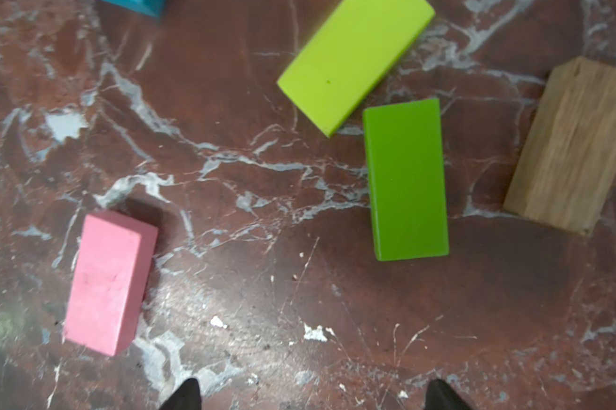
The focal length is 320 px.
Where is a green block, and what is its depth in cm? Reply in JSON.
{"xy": [373, 26], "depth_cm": 12.5}
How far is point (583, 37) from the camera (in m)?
0.13
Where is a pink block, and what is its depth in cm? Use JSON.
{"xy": [116, 239], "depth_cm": 14.6}
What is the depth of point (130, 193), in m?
0.16
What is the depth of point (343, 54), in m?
0.13
